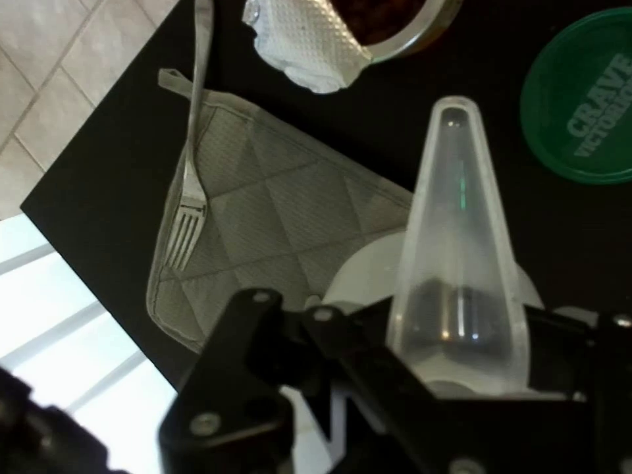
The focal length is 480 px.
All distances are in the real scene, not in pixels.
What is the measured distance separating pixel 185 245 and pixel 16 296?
845 millimetres

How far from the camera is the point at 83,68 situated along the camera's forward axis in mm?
1307

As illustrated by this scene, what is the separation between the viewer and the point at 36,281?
3.462ft

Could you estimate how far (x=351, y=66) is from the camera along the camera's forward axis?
22.4 centimetres

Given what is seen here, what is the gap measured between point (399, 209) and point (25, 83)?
145.9 cm

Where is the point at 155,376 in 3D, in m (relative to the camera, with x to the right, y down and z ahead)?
(-0.338, 0.295, 1.040)

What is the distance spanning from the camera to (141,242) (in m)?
0.401

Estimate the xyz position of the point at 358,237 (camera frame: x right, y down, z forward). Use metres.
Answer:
(0.027, 0.000, 0.306)

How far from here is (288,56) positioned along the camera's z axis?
0.773 ft

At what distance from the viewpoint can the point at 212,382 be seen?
97mm

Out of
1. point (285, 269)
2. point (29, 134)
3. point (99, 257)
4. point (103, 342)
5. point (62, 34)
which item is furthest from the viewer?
point (29, 134)

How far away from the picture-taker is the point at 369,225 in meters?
0.300

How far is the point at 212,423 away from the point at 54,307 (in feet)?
3.573

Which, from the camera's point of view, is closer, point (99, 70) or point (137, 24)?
point (137, 24)

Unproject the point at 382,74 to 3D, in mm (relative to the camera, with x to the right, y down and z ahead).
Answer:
(39, -95, 281)

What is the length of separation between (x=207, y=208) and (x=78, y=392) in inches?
30.29

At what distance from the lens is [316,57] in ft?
0.744

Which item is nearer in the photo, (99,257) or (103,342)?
(99,257)

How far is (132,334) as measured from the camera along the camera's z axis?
17.65 inches

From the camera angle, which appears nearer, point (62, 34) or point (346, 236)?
point (346, 236)

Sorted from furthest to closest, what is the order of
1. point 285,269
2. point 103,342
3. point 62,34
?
point 62,34 > point 103,342 > point 285,269

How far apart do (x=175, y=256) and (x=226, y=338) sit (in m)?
0.259

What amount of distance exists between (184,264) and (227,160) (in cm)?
9.0
